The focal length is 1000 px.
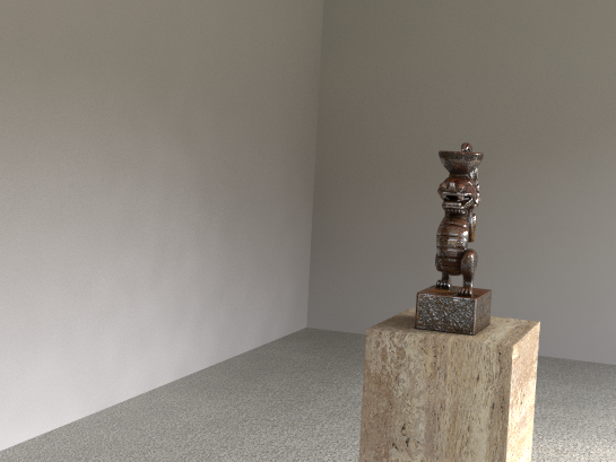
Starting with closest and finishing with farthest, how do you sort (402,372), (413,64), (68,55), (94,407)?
(402,372) → (68,55) → (94,407) → (413,64)

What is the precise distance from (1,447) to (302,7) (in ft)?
9.78

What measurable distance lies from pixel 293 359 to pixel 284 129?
122 centimetres

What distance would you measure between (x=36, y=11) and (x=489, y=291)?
1.95 metres

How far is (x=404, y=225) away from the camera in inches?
220

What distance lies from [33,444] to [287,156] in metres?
2.40

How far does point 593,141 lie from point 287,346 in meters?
1.92

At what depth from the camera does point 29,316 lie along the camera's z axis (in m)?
3.41

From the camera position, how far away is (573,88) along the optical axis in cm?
520

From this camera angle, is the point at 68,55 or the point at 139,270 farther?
the point at 139,270

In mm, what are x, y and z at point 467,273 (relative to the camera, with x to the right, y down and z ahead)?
(316, 85, 1983)

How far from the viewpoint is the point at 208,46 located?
4.43 metres

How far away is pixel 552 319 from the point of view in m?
5.31

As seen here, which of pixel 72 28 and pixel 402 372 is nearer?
pixel 402 372

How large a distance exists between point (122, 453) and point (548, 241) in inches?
110

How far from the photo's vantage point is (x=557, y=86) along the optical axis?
5.22 m

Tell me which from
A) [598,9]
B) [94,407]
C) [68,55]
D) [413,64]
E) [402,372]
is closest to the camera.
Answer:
[402,372]

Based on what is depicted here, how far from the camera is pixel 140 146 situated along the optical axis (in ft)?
13.0

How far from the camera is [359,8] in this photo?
18.4ft

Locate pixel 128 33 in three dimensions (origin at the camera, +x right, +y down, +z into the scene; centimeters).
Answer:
(-69, -76, 382)

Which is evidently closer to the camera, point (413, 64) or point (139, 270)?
point (139, 270)

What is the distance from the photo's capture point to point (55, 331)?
11.7ft

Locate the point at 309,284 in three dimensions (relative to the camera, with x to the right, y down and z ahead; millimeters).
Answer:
(8, 306, 5812)
